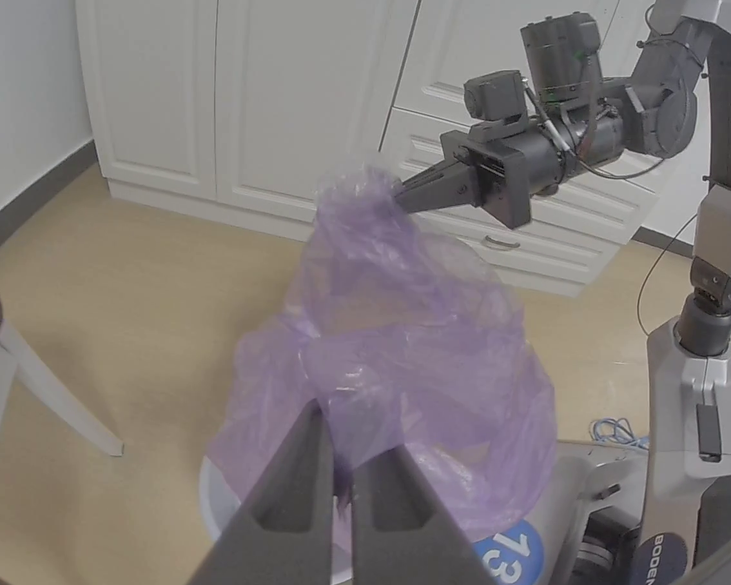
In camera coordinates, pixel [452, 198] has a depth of 21.8 centimetres.
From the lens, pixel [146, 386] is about 57.9 centimetres away.
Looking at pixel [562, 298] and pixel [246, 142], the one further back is pixel [562, 298].
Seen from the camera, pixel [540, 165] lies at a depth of 19.6 centimetres.
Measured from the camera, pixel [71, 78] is 65.4 centimetres away.
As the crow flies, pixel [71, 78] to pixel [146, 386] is 96.0 centimetres.
